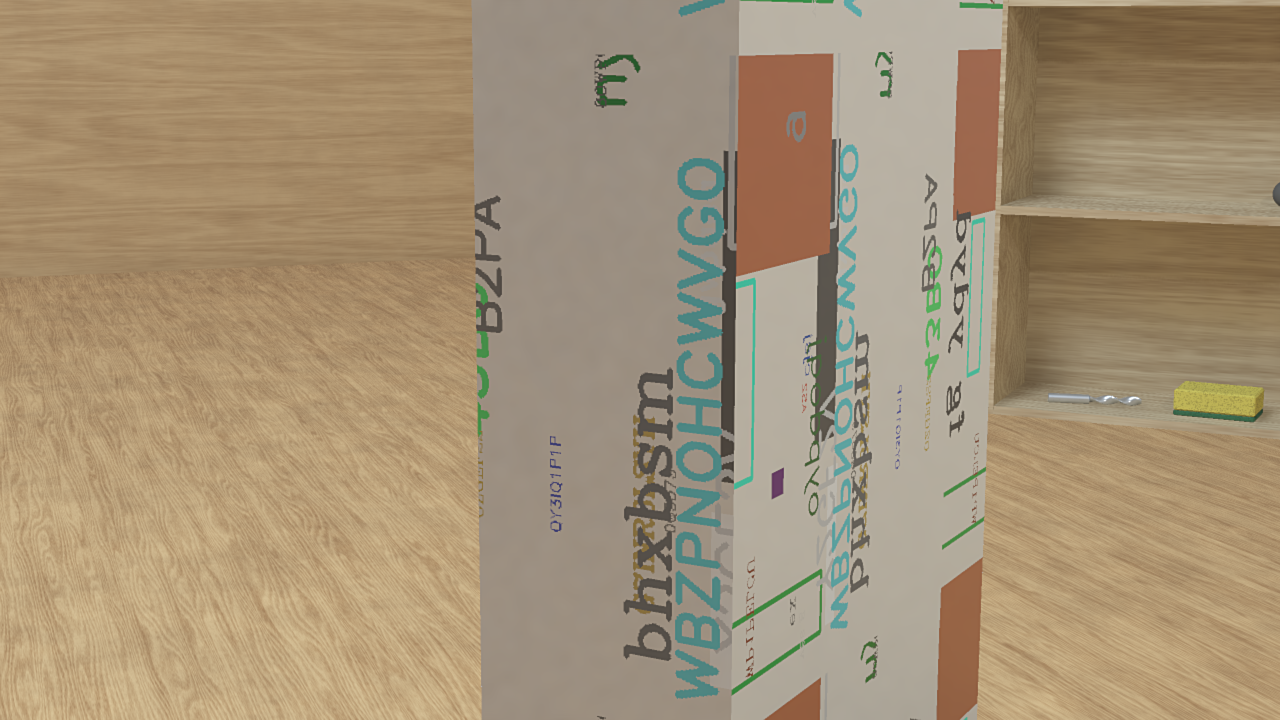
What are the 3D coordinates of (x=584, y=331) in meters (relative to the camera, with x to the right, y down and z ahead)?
(-0.007, -0.004, 0.239)

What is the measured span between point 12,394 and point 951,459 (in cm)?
217.3

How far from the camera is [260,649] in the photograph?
1362 mm

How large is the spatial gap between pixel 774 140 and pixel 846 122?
2.3 centimetres

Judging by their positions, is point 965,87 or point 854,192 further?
point 965,87

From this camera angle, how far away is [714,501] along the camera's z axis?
233 mm

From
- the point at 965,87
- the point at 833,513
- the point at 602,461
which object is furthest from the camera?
the point at 965,87

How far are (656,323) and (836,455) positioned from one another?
0.04m

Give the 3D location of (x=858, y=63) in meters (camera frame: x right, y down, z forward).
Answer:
(0.030, -0.041, 0.254)

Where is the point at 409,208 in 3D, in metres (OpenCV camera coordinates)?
(-0.456, -0.299, 3.630)

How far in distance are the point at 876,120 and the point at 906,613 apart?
0.263 ft

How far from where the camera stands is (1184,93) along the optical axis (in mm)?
2211

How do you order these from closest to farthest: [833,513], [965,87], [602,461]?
1. [602,461]
2. [833,513]
3. [965,87]

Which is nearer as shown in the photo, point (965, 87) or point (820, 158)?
point (820, 158)

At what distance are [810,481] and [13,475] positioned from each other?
5.811 ft

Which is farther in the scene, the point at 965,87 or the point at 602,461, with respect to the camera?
the point at 965,87

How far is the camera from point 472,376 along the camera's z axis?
95.77 inches

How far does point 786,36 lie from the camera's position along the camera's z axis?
9.19 inches

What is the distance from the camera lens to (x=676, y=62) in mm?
226

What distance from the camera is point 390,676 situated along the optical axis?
51.41 inches

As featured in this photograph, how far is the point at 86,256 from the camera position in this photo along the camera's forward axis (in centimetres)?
342.9

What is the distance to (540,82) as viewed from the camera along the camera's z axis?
23.6 centimetres

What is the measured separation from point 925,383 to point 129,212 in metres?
3.32
